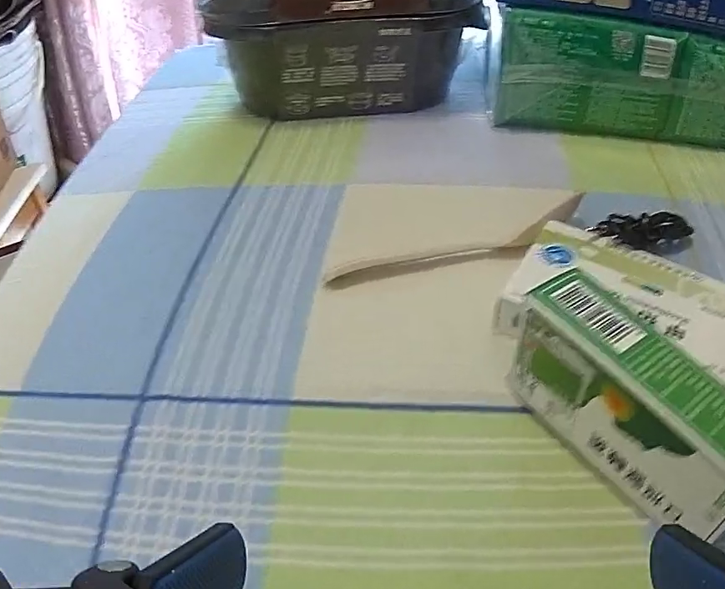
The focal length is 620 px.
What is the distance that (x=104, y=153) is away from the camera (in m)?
0.447

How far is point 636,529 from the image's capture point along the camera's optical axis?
0.692 ft

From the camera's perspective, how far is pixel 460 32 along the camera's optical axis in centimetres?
41.7

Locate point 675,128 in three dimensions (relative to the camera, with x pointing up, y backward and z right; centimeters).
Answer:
(13.3, -41.6, 22.9)

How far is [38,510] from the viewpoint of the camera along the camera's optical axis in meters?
0.230

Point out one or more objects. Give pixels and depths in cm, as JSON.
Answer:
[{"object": "wooden spoon", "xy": [446, 254], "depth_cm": 33.3}]

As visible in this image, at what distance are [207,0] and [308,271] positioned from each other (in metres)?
0.225

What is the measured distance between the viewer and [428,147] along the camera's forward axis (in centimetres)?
42.3

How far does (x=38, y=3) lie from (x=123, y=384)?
4.217 feet

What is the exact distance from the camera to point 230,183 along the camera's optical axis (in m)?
0.400

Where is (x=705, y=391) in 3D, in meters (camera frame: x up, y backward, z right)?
(-0.032, -0.192, 0.119)

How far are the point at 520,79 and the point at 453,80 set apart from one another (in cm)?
10.6

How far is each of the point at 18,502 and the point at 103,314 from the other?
0.374ft

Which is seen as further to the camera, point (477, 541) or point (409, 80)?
point (409, 80)

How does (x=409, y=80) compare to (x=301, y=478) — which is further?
(x=409, y=80)

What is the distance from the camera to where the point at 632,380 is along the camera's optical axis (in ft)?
0.652

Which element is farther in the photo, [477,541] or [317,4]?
[317,4]

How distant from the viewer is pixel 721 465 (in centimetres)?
17.1
